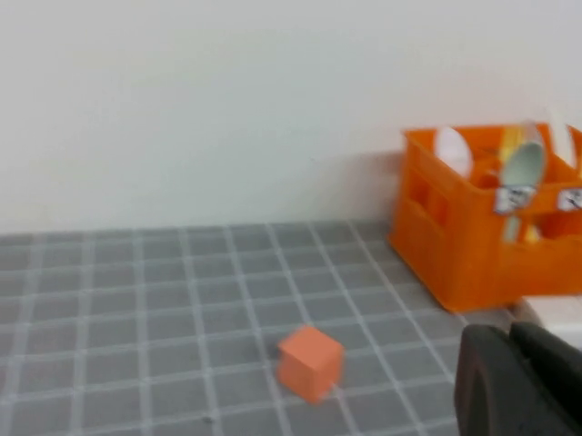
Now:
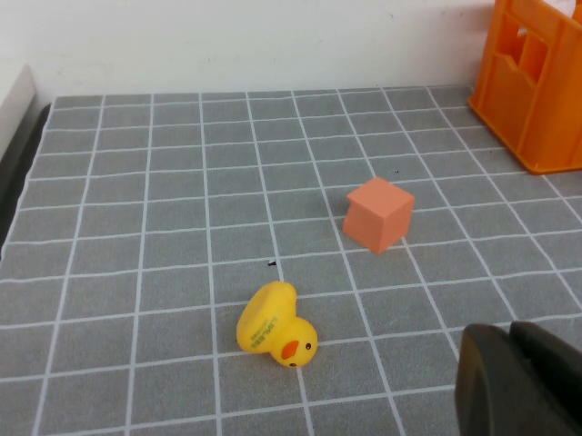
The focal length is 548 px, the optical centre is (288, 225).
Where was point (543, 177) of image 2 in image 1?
[457, 314]
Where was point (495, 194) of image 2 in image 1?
[416, 333]
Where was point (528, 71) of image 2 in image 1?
[435, 219]
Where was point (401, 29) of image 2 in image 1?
[325, 172]
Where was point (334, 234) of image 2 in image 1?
[268, 384]
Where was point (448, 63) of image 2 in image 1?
[368, 200]
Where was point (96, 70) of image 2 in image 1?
[31, 207]
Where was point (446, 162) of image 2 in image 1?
[371, 299]
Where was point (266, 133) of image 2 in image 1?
[202, 271]
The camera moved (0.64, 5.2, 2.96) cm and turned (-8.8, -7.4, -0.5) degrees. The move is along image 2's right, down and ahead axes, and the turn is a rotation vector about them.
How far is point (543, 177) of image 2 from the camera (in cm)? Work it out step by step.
Match in image 1: (457, 314)
Lens distortion: small
Corrected for the turn = (457, 314) rotated by (8.8, 7.4, 0.5) degrees = (535, 233)
Parallax in y = 233 - 177 = 56 px
Pixels from centre = 233 - 225 = 8 px
Depth = (focal length * move down - pixels from centre * move ahead) / parallax = (548 * 5.2 - 8 * 2.96) / 56 = (2849.6 - 23.68) / 56 = 2825.92 / 56 = 50.5 cm
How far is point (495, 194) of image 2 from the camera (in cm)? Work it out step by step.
Match in image 1: (416, 333)
Lens distortion: small
Corrected for the turn = (416, 333) rotated by (8.8, 7.4, 0.5) degrees = (490, 251)
Parallax in y = 251 - 194 = 57 px
Pixels from centre = 251 - 225 = 26 px
Depth = (focal length * move down - pixels from centre * move ahead) / parallax = (548 * 5.2 - 26 * 2.96) / 57 = (2849.6 - 76.96) / 57 = 2772.64 / 57 = 48.6 cm
